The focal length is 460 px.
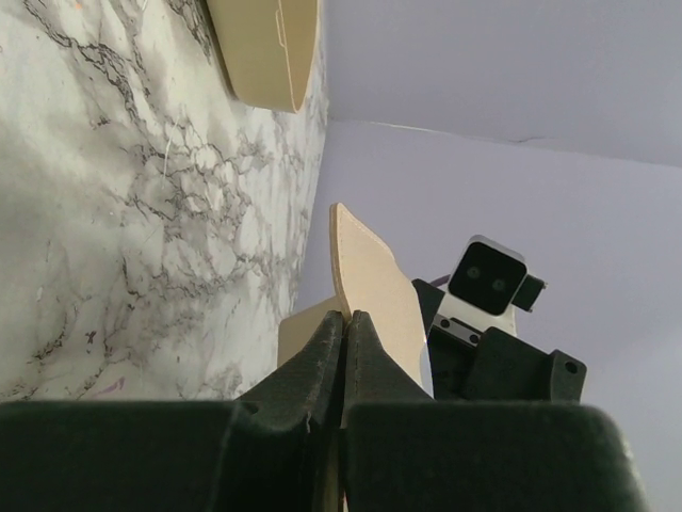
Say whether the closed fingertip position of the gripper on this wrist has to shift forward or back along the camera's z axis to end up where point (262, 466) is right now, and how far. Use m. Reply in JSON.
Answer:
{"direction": "back", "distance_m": 0.106}

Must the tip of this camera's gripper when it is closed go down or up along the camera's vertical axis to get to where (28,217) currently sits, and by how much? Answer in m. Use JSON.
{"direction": "up", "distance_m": 0.032}

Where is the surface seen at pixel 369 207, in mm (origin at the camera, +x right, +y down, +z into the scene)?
(55, -92, 876)

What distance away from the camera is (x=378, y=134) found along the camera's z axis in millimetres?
923

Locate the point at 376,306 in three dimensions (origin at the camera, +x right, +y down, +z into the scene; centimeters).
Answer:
(1.3, 1.8, 16.1)

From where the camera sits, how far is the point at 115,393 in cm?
21.5

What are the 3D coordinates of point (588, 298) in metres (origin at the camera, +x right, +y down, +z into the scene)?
(0.450, 0.076, 0.805)

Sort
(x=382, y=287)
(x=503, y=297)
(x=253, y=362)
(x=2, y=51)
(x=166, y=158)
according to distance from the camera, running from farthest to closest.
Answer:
(x=253, y=362), (x=503, y=297), (x=166, y=158), (x=382, y=287), (x=2, y=51)

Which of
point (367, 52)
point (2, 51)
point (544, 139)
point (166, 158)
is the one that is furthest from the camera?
point (544, 139)

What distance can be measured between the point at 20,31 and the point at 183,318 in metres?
0.182

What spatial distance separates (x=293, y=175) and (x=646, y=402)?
0.696m

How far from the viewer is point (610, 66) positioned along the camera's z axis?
26.89 inches

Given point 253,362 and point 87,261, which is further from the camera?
point 253,362

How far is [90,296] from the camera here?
0.185 m

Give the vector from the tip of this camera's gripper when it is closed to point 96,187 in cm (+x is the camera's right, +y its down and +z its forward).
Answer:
(-9.5, -4.6, 3.1)

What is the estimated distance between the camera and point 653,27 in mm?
604

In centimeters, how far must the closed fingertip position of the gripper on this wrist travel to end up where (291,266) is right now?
54.3

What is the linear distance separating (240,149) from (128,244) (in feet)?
0.551

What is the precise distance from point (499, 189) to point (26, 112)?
843 mm

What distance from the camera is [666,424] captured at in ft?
2.408

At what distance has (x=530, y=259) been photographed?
0.829m

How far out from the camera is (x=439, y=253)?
84.3 cm

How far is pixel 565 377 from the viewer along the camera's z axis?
0.250 m

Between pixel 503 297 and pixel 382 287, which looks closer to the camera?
pixel 382 287

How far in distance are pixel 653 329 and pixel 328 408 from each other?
91.0cm

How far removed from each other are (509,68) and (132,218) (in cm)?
68.7

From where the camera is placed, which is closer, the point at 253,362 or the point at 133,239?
the point at 133,239
